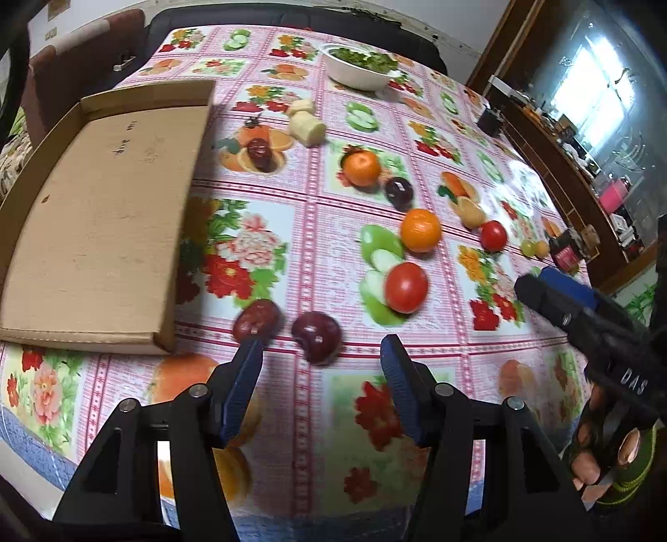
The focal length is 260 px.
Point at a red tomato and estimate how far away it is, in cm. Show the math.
Pixel: (406, 284)
Edges: (394, 310), (417, 265)
Apparent size = sqrt((417 - 394)^2 + (310 - 265)^2) = 51 px
Actual size ≈ 3.3 cm
Depth = focal length * actual size / apparent size = 260 * 3.3 / 51 = 16.8 cm
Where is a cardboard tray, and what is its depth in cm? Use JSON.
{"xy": [107, 294], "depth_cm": 12.5}
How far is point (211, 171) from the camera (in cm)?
19.9
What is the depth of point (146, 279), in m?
0.138
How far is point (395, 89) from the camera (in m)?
0.413
